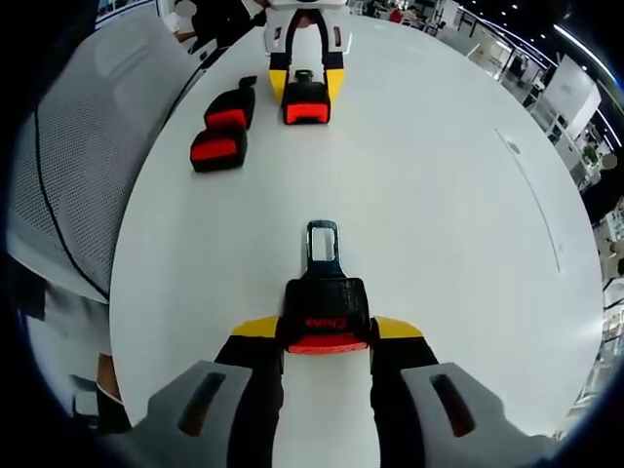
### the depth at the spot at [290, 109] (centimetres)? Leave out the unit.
18.1

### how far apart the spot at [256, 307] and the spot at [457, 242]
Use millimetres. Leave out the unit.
175

